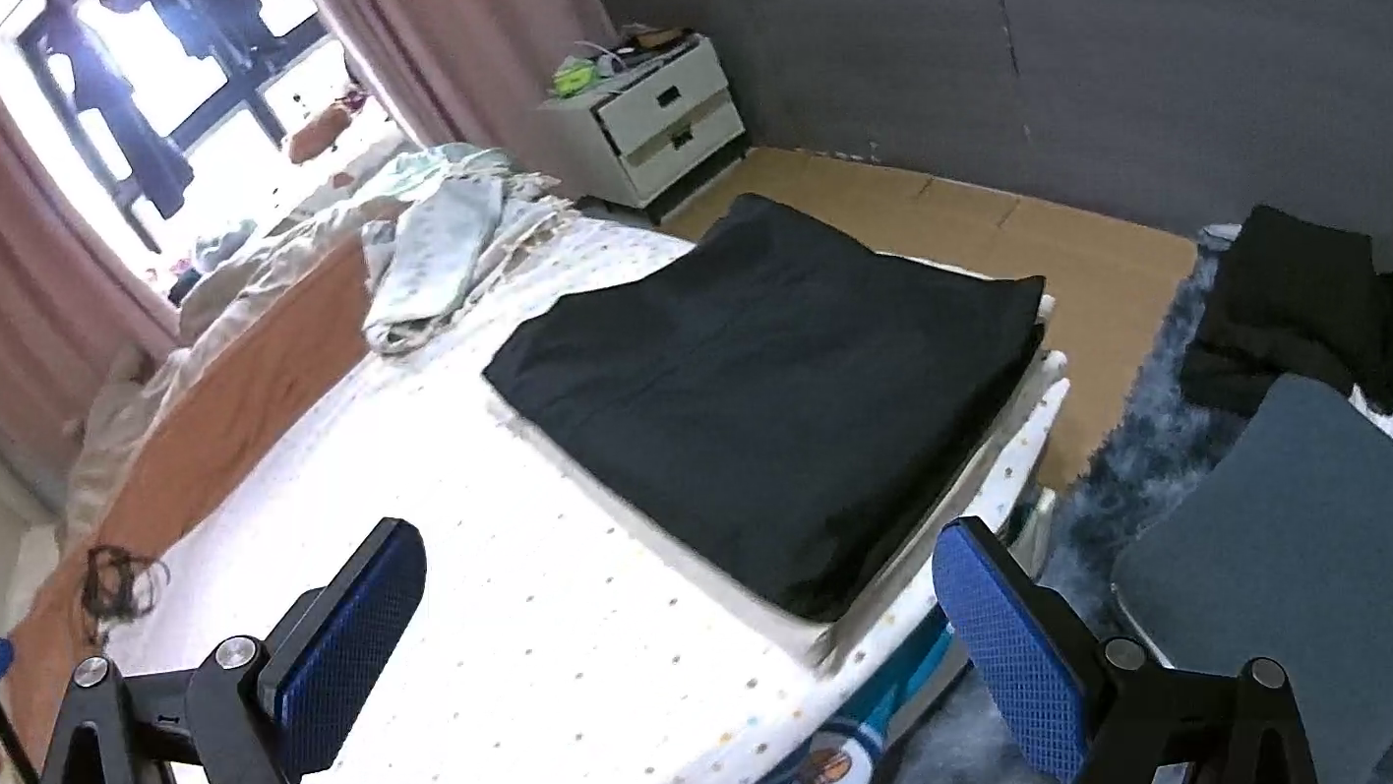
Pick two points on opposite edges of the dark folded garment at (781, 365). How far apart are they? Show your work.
Physical span: about 28.6 cm
Edge pixels: (643, 542), (871, 250)
Apparent span = sqrt((871 - 643)^2 + (542 - 250)^2) = 370 px
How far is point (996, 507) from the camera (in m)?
0.375
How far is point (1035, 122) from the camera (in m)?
0.988
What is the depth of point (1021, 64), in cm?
92.7
